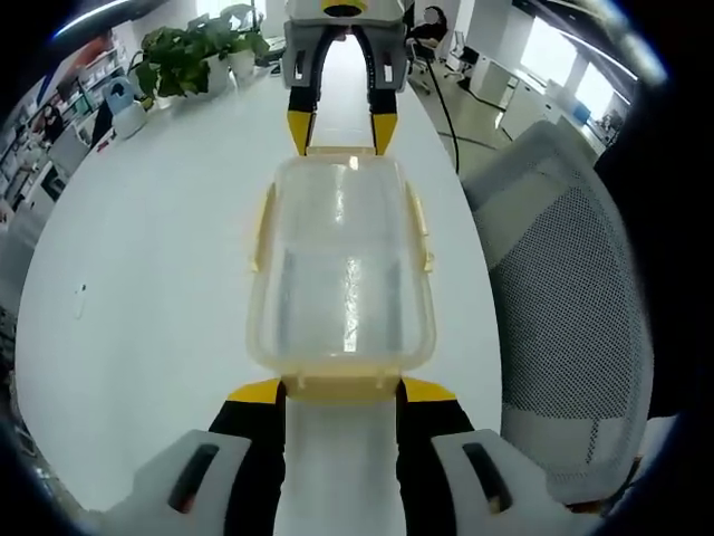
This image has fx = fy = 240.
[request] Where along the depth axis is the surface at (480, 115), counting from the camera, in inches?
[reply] Around 81.6 inches.
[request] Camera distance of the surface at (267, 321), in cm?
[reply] Around 17.5 centimetres.
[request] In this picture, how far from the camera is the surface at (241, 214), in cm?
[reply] Around 26.2 centimetres.
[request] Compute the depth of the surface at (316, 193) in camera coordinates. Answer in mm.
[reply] Around 212 millimetres.
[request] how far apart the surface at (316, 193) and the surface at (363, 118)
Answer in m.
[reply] Around 0.274 metres.
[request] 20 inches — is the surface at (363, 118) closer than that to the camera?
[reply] Yes.
